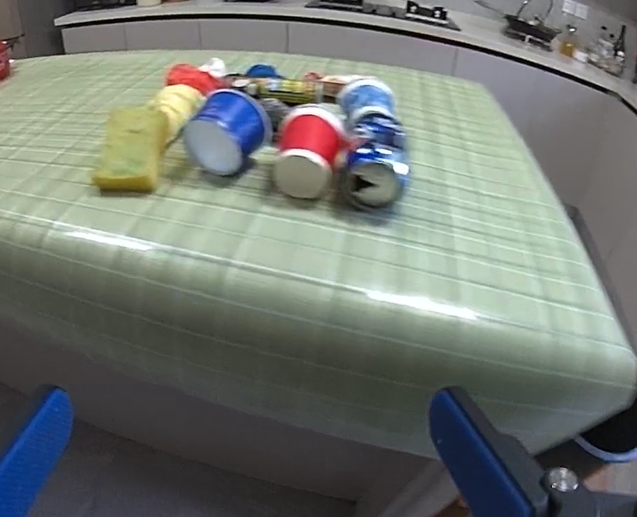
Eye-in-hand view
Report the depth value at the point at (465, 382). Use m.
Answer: 0.304 m
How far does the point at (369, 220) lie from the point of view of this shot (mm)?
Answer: 385 mm
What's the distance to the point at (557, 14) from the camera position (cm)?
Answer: 184.5 cm
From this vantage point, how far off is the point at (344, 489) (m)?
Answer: 0.929 m
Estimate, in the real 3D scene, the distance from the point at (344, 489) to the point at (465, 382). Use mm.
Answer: 778 mm
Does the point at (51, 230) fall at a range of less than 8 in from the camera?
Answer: no
